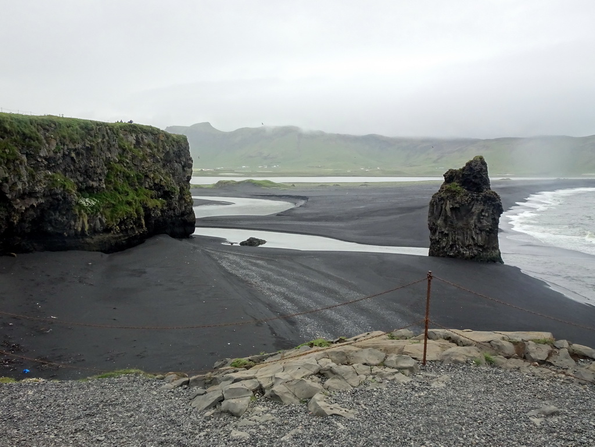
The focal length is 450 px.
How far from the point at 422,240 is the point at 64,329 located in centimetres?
2943

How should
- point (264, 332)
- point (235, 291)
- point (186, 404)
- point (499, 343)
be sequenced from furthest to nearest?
point (235, 291)
point (264, 332)
point (499, 343)
point (186, 404)

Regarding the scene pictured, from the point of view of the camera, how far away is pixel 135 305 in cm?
1906

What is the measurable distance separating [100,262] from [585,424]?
75.1ft

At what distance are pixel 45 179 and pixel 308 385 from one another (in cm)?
2056

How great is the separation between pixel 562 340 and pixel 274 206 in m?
56.1

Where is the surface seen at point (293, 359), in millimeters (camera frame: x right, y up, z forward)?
(-117, -3635, 11961)

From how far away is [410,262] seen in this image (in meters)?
27.8

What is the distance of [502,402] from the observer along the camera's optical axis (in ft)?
31.4

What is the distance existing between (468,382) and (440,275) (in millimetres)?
15207

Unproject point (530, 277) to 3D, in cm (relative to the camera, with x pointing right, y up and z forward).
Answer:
(1322, -309, 2536)

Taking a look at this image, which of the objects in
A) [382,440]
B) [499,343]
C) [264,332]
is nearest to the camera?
[382,440]

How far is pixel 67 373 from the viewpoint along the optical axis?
13.3m

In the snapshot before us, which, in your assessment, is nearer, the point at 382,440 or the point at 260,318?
the point at 382,440

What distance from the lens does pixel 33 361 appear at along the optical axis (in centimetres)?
1391

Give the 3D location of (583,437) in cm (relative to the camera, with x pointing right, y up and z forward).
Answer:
(523, -391, 817)

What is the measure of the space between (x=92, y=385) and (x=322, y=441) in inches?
257

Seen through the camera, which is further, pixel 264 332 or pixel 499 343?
pixel 264 332

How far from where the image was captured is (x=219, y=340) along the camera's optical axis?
52.7ft

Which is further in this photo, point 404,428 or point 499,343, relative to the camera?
point 499,343

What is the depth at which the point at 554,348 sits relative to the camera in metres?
13.3

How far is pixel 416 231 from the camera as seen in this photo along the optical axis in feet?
137

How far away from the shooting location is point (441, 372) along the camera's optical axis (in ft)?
36.1
